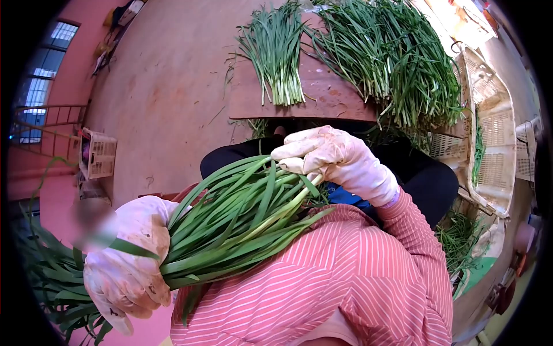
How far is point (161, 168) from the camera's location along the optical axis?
1.066 m

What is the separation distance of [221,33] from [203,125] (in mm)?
714

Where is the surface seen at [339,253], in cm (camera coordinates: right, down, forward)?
(7.6, 9.8, 19.6)

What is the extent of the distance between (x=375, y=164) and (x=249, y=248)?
18.1cm

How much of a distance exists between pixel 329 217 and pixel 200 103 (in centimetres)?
99.7

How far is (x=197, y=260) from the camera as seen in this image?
0.399 feet

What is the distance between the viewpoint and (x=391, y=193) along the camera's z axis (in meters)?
0.209

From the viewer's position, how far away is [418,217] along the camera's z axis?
216mm

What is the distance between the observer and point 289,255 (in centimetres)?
20.4

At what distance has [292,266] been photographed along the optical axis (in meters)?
0.191

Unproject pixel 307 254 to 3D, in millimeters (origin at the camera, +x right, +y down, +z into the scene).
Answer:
(36, 100, 207)

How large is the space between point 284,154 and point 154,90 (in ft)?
5.007

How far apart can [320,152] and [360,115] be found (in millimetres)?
298

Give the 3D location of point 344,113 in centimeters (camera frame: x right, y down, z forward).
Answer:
(17.2, -16.2, 42.2)

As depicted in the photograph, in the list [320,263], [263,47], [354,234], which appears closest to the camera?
[320,263]

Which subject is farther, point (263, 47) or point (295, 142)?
point (263, 47)

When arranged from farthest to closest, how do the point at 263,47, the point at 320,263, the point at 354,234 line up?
the point at 263,47, the point at 354,234, the point at 320,263

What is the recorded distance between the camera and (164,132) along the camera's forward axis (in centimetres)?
103.7

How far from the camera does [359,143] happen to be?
0.203 m

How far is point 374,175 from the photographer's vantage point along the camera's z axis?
0.204m

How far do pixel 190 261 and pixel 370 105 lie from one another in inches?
19.49

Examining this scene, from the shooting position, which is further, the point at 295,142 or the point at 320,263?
the point at 295,142
